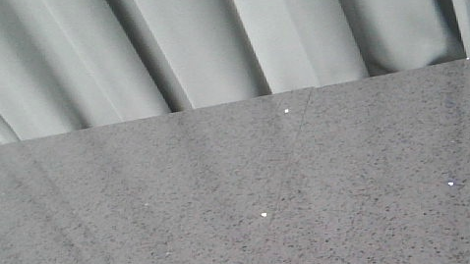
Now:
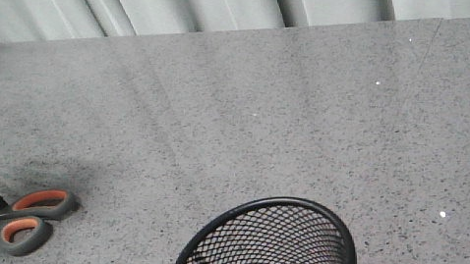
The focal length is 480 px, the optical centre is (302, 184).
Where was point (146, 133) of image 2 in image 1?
[35, 243]
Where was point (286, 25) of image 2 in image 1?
[172, 110]
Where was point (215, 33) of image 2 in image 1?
[102, 128]
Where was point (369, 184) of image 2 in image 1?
[262, 255]
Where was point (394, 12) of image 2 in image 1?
[269, 86]
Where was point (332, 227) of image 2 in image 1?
out of view
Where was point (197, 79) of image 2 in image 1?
[85, 176]
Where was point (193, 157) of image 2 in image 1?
[85, 260]
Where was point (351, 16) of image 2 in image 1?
[230, 94]
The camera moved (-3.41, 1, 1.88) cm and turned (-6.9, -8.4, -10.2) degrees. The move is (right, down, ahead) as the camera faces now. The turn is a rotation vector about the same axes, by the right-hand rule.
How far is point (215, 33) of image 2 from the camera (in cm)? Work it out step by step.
Match in image 1: (102, 128)
Lens distortion: small
Without the rotation = (102, 128) rotated by (6.9, 8.4, 10.2) degrees = (194, 45)
Parallax in x = 194 - 215 = -21 px
Pixels from centre = 194 - 302 = -108 px
Depth = (focal length * move right - pixels from centre * move ahead) / parallax = (480 * (-3.41) - (-108) * 1.88) / (-21) = (-1636.8 - (-203.04)) / (-21) = -1433.76 / (-21) = 68.3 cm
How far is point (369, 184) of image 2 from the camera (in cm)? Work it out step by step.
Match in image 1: (262, 255)
Lens distortion: small
Without the rotation = (262, 255) rotated by (6.9, 8.4, 10.2) degrees = (326, 195)
Parallax in x = 326 - 369 = -43 px
Pixels from centre = 326 - 302 = 24 px
Depth = (focal length * move right - pixels from centre * move ahead) / parallax = (480 * (-3.41) - 24 * 1.88) / (-43) = (-1636.8 - 45.12) / (-43) = -1681.92 / (-43) = 39.1 cm
